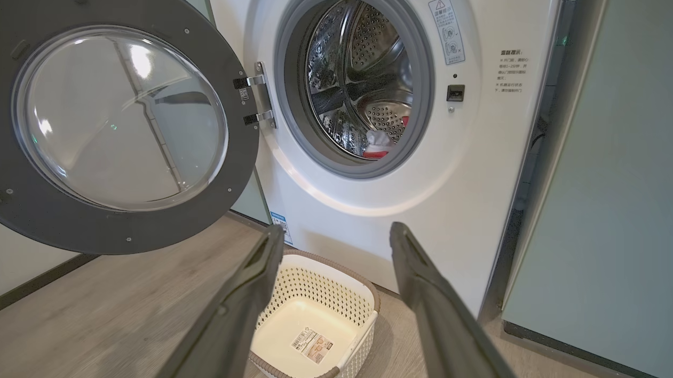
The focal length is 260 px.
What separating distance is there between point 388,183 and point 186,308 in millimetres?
632

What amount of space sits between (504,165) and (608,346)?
0.352 meters

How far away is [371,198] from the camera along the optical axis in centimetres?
54.5

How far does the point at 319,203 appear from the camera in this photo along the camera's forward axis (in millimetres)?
632

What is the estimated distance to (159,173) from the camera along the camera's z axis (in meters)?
0.484

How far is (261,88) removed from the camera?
1.871ft

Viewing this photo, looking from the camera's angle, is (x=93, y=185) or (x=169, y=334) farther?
(x=169, y=334)

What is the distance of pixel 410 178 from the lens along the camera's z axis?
467 millimetres

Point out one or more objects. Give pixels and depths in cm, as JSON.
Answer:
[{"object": "big white front-loading washing machine", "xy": [473, 156], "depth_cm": 36.8}]

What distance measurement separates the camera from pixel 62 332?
651 mm

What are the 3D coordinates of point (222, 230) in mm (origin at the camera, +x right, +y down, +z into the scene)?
(-442, 163, 999)

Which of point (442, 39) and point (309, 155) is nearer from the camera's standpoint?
point (442, 39)

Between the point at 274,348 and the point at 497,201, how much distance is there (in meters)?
0.524

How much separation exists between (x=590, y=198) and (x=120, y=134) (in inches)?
27.63

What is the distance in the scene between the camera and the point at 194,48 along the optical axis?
0.446 m

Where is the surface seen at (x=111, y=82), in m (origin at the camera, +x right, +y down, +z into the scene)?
(-0.358, -0.170, 0.394)

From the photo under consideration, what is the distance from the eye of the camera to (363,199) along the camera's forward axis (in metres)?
0.562

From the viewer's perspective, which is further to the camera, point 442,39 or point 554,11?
point 442,39
